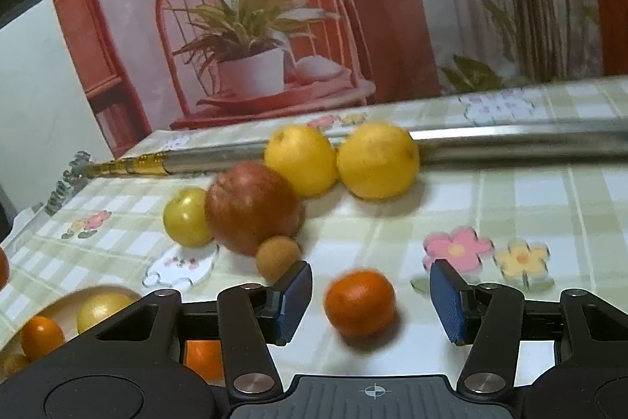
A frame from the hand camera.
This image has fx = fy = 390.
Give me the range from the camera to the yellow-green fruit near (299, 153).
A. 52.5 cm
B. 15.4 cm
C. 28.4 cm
C.
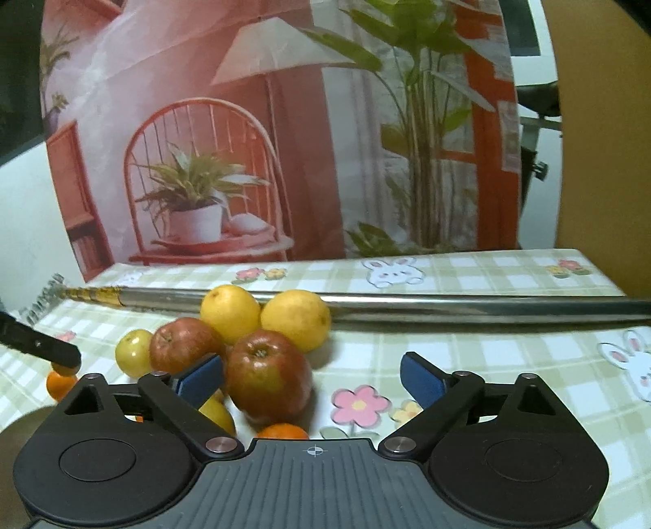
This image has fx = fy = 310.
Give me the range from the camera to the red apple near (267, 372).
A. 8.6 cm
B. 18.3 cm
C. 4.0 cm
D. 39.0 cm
B.
